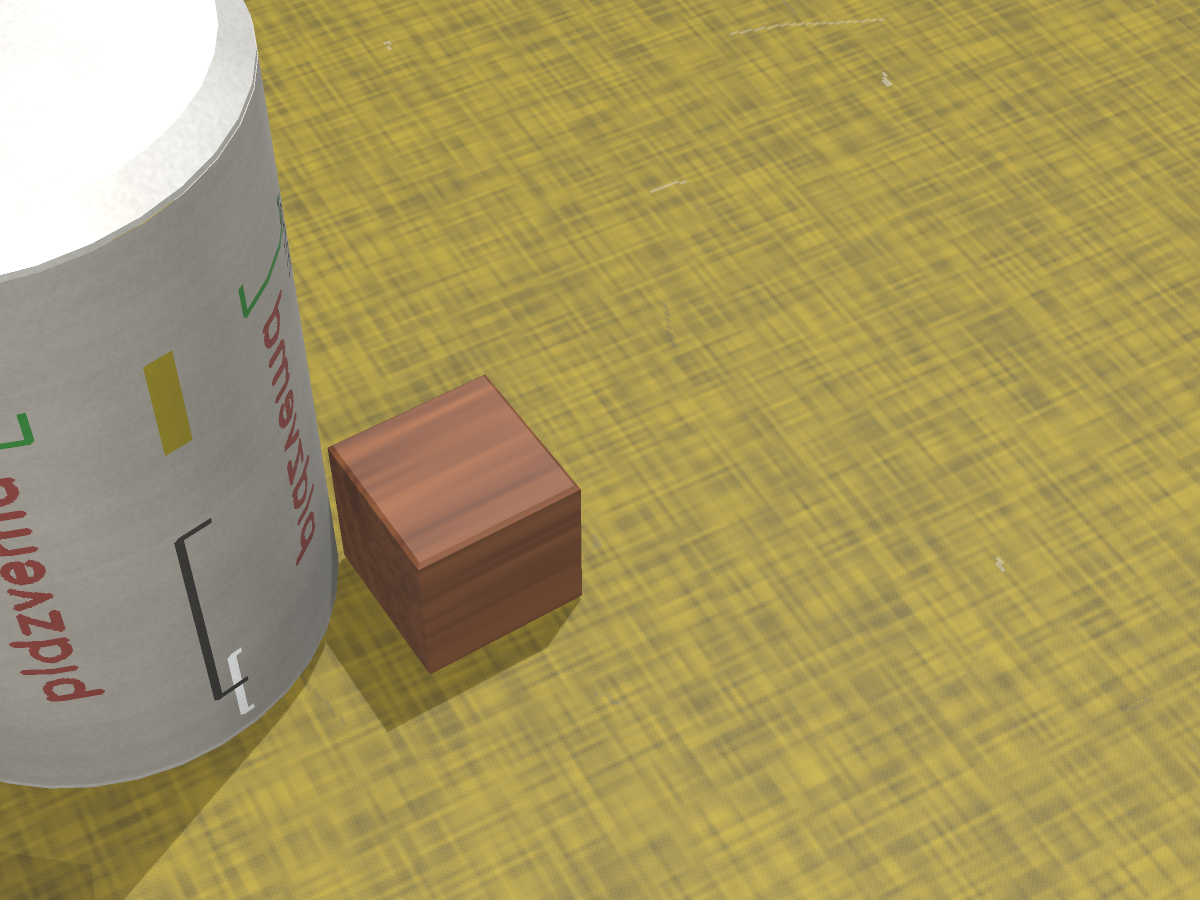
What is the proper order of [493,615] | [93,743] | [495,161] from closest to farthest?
[93,743] < [493,615] < [495,161]

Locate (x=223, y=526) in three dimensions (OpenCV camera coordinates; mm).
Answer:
(-50, 10, 272)

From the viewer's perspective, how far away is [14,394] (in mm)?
235

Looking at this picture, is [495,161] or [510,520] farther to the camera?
[495,161]

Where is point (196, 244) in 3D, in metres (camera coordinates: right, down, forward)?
(-0.047, -0.024, 0.238)

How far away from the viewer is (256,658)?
296 millimetres

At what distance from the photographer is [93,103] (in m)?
0.234

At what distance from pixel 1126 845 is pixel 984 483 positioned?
6.9 cm

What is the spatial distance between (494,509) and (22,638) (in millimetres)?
70

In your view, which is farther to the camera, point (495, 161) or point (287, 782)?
point (495, 161)

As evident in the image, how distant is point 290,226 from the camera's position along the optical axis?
1.249ft

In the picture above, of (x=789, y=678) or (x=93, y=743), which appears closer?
(x=93, y=743)

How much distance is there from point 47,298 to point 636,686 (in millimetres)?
122

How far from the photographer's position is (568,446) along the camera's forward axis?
0.345 m

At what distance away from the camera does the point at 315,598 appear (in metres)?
0.307

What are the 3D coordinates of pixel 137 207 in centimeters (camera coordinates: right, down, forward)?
(-5.2, -2.7, 22.7)

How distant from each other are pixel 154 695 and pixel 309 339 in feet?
0.309

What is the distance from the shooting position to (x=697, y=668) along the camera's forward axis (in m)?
0.316

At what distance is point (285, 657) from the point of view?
0.303 meters

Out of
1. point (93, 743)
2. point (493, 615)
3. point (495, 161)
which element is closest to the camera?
point (93, 743)

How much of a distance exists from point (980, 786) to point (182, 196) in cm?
14.8

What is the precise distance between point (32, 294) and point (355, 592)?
11.1 cm

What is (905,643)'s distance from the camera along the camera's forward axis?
0.319m
